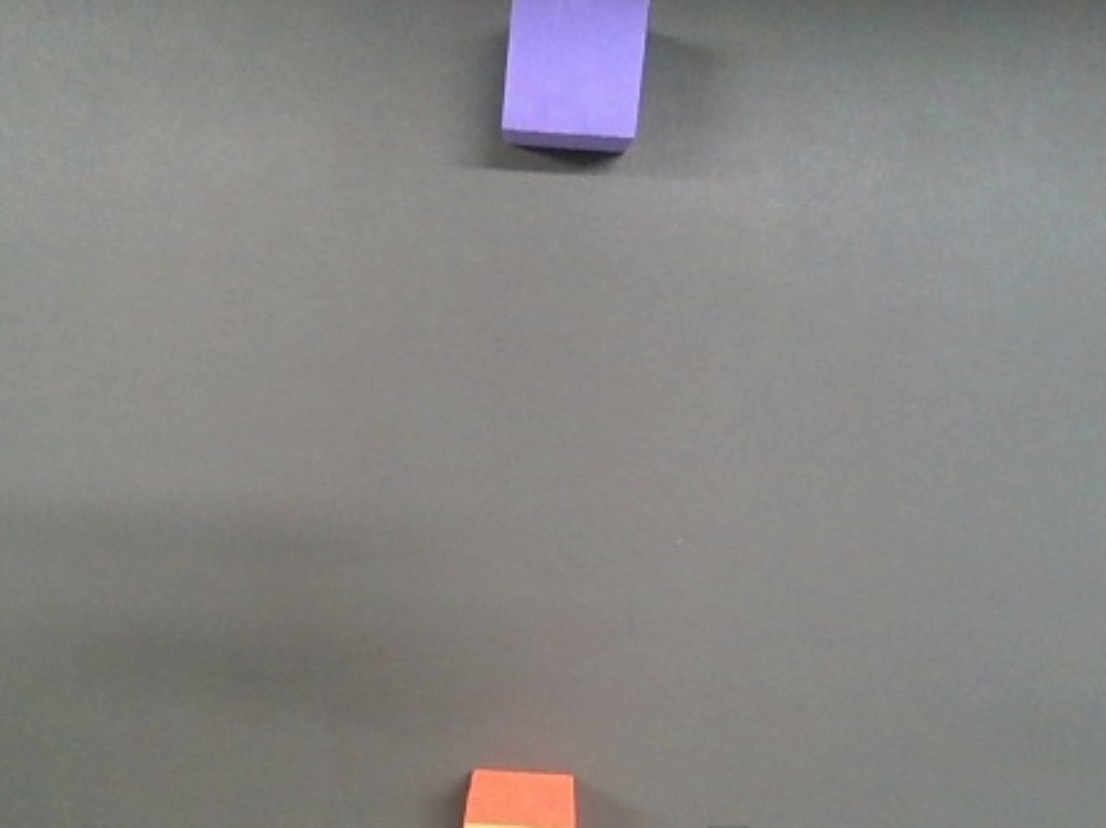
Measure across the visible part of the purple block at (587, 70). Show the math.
Actual size ≈ 5.9 cm
Edges: (509, 64), (641, 75)
Size in pixels = sqrt((641 - 509)^2 + (75 - 64)^2) = 132 px
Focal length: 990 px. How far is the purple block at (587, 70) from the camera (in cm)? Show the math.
Distance from the camera = focal length * actual size / size in pixels = 990 * 5.9 / 132 = 44.2 cm
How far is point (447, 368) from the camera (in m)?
0.535
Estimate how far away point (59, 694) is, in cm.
60.5
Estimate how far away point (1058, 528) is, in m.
0.525
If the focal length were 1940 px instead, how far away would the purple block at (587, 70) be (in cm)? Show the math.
Distance from the camera = focal length * actual size / size in pixels = 1940 * 5.9 / 132 = 86.7 cm
